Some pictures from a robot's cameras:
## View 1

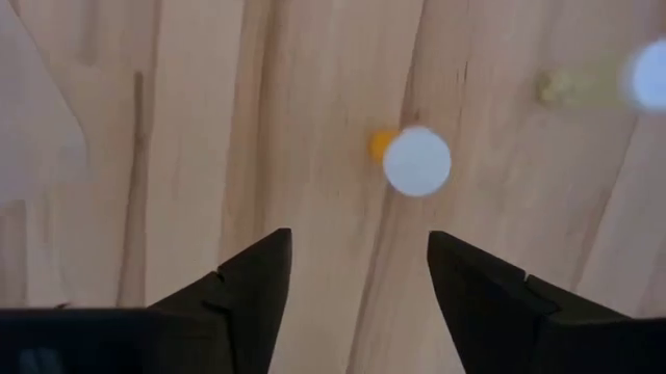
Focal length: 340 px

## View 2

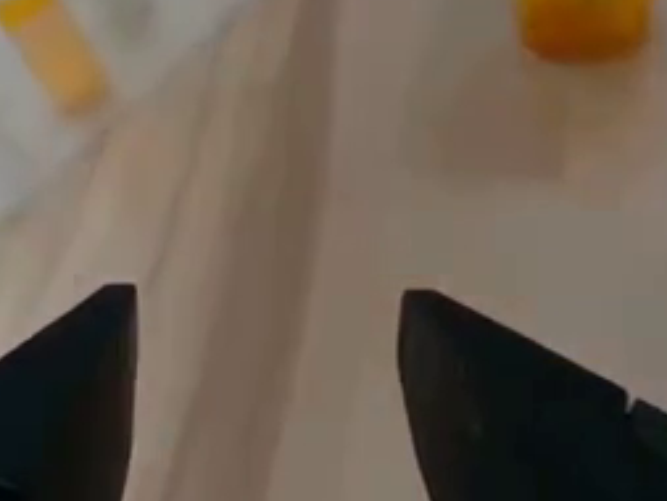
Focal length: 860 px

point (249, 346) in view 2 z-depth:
0.235 m.
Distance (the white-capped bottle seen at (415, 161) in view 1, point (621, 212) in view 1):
0.168 m.
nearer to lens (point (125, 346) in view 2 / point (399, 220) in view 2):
Point (125, 346) in view 2.
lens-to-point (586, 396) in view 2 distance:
0.080 m.
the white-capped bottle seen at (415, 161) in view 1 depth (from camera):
0.135 m.
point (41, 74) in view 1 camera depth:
0.175 m.
